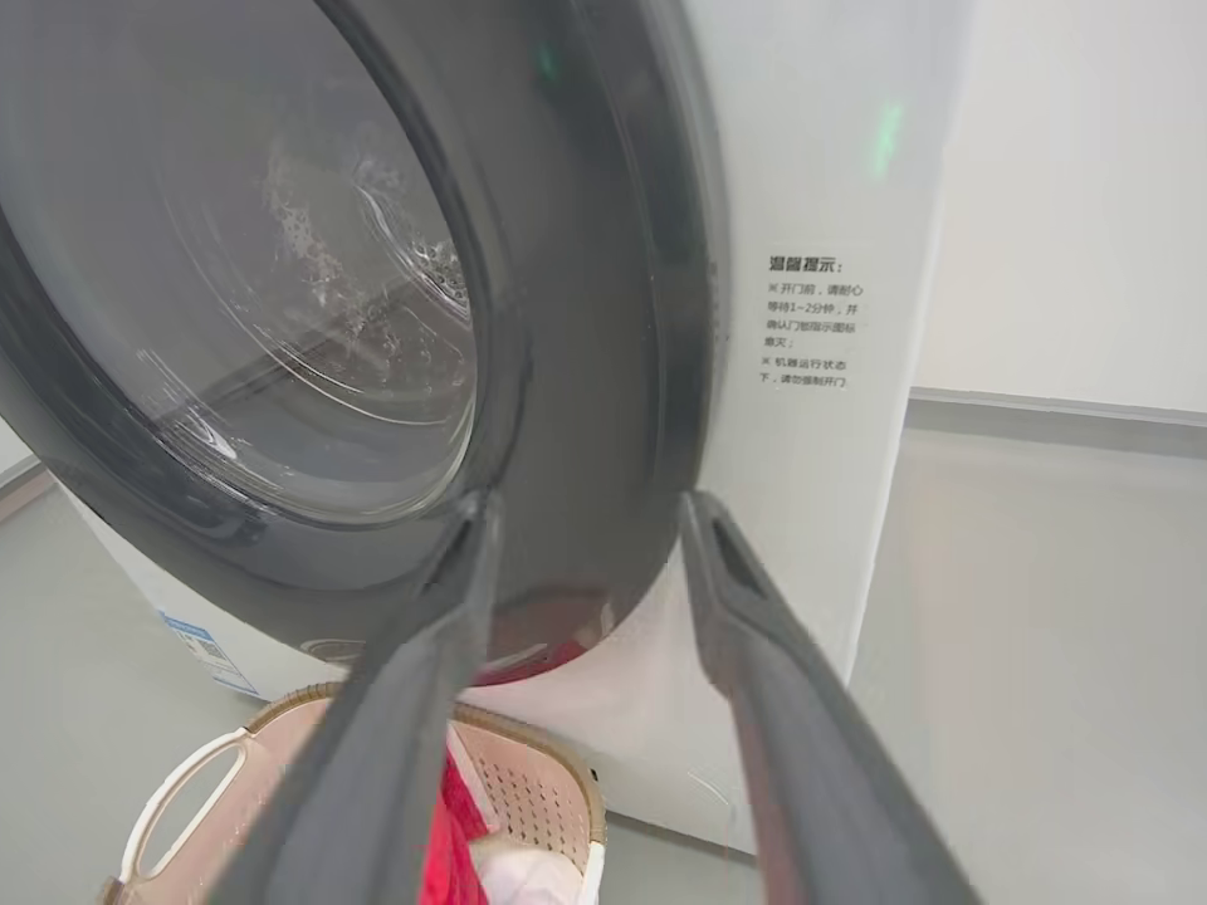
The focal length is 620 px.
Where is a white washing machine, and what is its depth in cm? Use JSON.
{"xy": [206, 290], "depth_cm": 35.5}
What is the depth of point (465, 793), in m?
0.44
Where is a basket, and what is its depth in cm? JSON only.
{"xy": [542, 789], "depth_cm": 41.2}
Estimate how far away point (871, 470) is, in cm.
22.0
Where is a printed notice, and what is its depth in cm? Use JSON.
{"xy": [815, 293], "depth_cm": 19.2}
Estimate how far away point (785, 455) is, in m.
0.23
